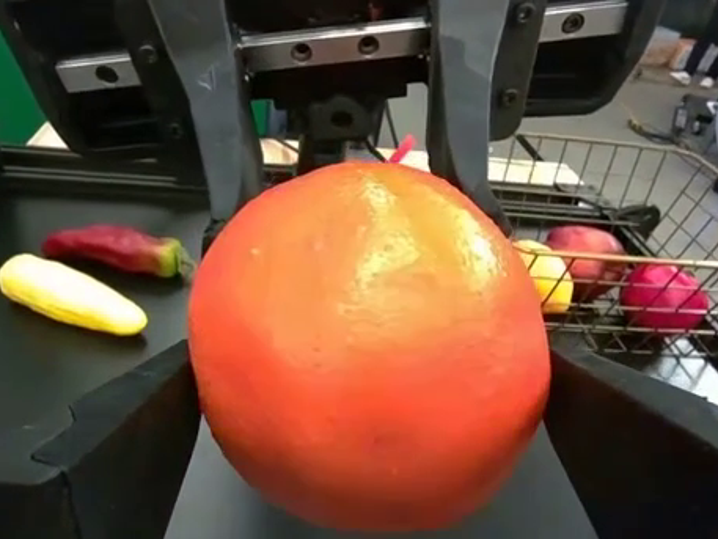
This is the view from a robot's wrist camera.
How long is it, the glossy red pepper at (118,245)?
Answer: 126mm
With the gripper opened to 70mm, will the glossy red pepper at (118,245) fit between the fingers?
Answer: Yes
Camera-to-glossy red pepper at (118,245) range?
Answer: 441mm
